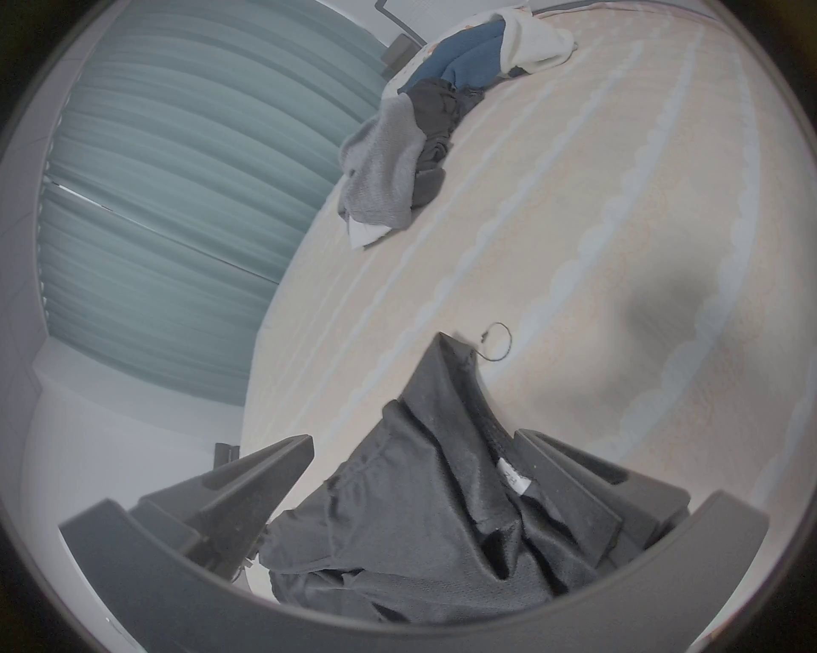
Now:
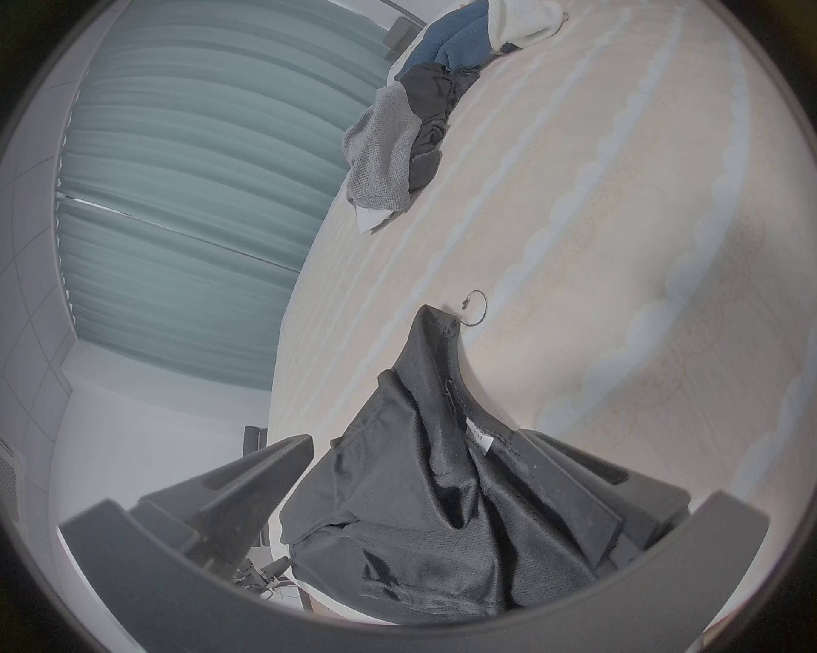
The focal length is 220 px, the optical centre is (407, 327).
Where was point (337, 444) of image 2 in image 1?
[331, 485]
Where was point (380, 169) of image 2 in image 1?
[382, 182]
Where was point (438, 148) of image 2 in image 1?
[441, 166]
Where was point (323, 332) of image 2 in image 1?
[306, 352]
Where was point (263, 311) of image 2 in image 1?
[239, 323]
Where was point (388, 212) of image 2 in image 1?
[386, 228]
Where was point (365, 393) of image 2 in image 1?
[363, 427]
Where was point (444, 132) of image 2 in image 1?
[447, 150]
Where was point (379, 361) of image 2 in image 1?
[378, 393]
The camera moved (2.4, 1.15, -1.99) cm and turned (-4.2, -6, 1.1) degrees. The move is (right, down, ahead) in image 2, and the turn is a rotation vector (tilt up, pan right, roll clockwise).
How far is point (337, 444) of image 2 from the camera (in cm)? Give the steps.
Match in image 1: (331, 485)
Lens distortion: too large to triangulate
Estimated depth ≈ 22.0 cm
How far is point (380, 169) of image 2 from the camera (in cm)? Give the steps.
Match in image 1: (382, 182)
Lens distortion: too large to triangulate
Estimated depth ≈ 22.7 cm
